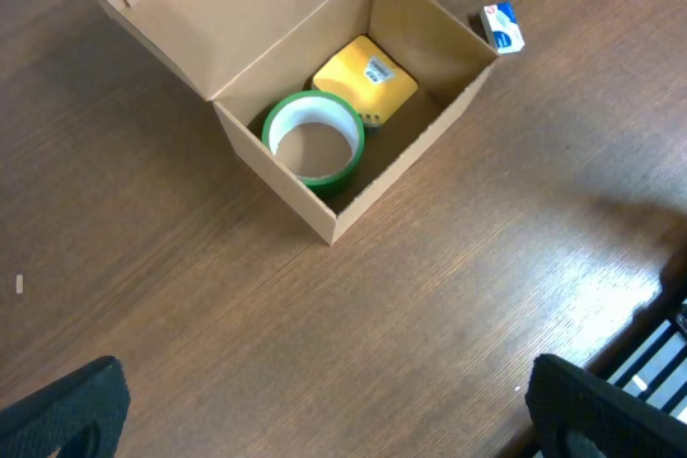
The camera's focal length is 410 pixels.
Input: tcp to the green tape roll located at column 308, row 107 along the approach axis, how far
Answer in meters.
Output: 0.328
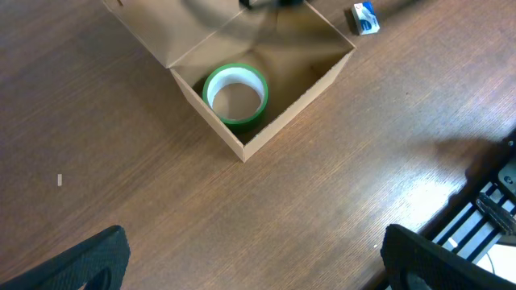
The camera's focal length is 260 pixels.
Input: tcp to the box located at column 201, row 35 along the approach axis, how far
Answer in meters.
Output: 0.279
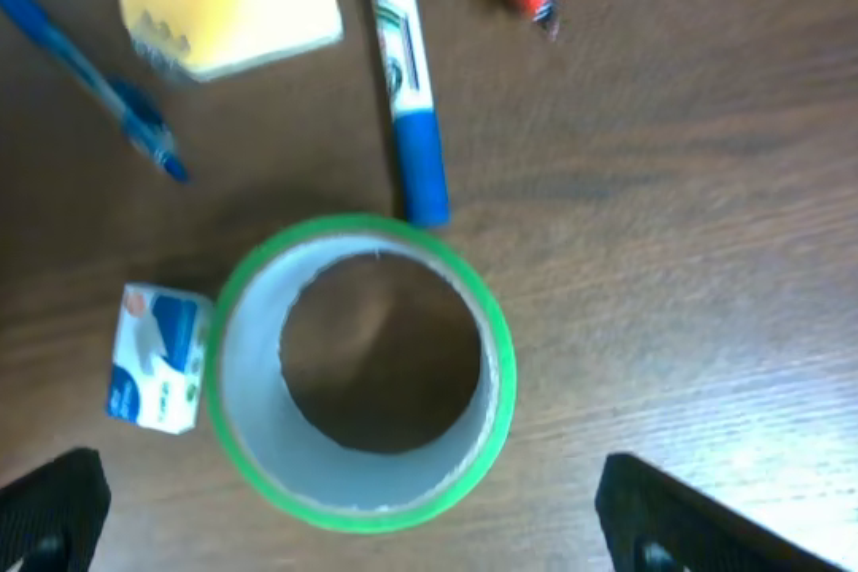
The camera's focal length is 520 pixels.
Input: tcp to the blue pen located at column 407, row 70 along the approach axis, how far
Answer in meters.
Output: 0.120
